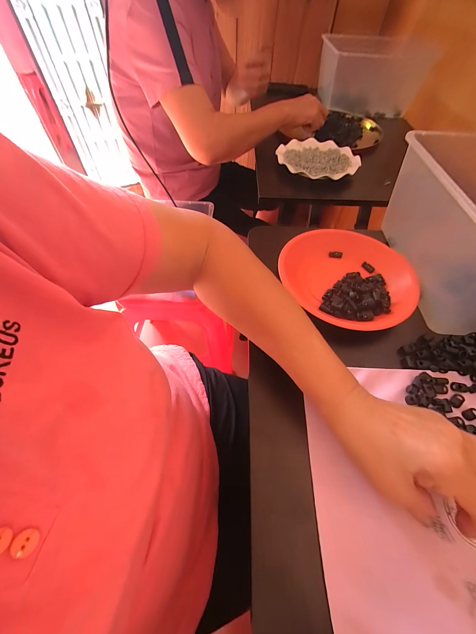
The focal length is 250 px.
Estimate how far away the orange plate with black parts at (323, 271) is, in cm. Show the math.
Endpoints: (281, 250), (416, 307)
True size ≈ 22.3 cm
Size in the image = √((416 − 281)² + (307 − 250)²) = 147 px
Depth = focal length × true size ÷ size in the image = 250 × 22.3 ÷ 147 = 37.9 cm
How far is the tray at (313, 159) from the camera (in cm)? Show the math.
Endpoints: (275, 152), (360, 166)
True size ≈ 20.0 cm
Size in the image = √((360 − 275)² + (166 − 152)²) = 86 px
Depth = focal length × true size ÷ size in the image = 250 × 20.0 ÷ 86 = 58.1 cm
